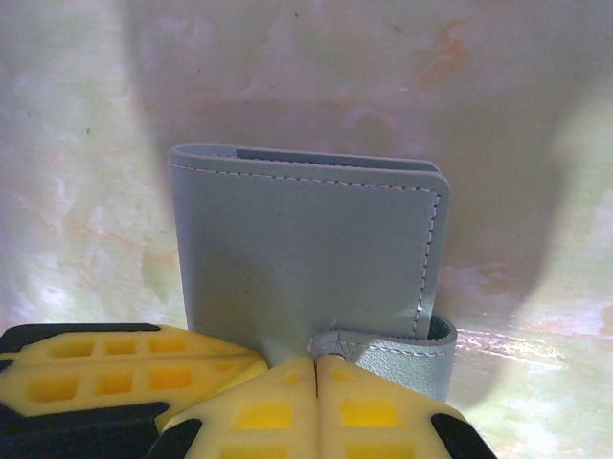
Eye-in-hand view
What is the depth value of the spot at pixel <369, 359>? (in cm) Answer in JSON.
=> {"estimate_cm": 9.7}
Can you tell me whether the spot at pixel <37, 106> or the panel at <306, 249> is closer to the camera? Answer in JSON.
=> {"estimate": "panel at <306, 249>"}
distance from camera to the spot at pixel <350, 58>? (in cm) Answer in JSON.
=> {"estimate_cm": 9.4}
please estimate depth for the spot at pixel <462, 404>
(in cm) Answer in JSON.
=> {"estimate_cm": 11.2}
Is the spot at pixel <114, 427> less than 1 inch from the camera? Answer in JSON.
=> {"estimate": false}
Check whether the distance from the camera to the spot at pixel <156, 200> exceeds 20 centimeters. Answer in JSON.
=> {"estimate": false}
